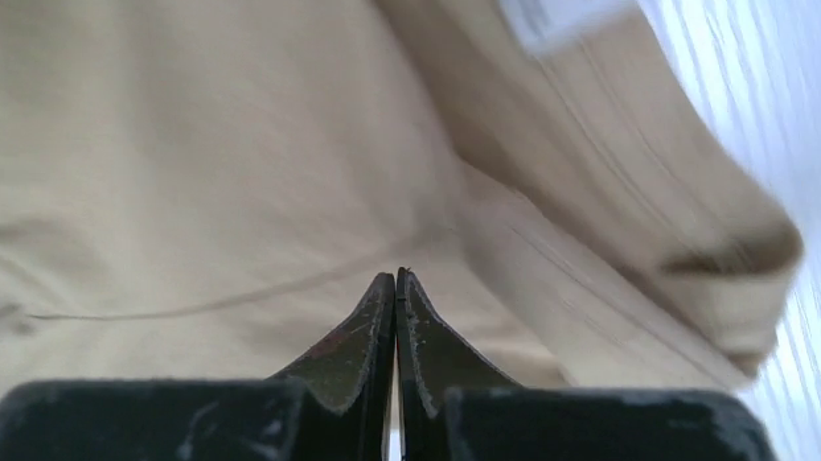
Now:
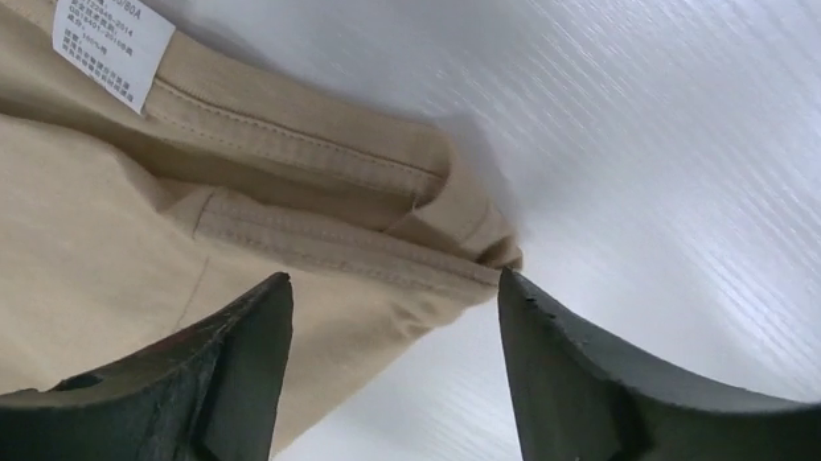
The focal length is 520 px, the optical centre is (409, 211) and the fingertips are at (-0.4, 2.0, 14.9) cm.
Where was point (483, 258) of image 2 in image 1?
[732, 357]
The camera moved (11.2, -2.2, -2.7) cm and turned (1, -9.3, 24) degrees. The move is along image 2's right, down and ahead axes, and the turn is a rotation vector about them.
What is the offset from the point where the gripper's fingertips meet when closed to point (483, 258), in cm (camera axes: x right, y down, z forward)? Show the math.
In image 1: (732, 357)
Lens distortion: small
With the camera's turn undone = (732, 357) rotated by (-1, 9.3, -24) degrees = (903, 204)
Disparity in x = 903 − 483 = 420 px
Pixels from centre = 903 − 409 = 494 px
Depth = (focal length × move right − pixels from centre × move ahead) / disparity = (520 × 11.2 − 494 × (-2.7)) / 420 = (5824 − (-1333.8)) / 420 = 7157.8 / 420 = 17.0 cm
Right of the camera = (x − centre x) × depth / focal length = (483 − 409) × 17.0 / 520 = 2.4 cm
Down from the camera = (y − centre y) × depth / focal length = (258 − 211) × 17.0 / 520 = 1.5 cm
From the fingertips = (right, down, depth) − fingertips = (2.4, 1.5, 17.0) − (-0.4, 2.0, 14.9) = (2.8, -0.5, 2.1) cm
Between the fingers? no
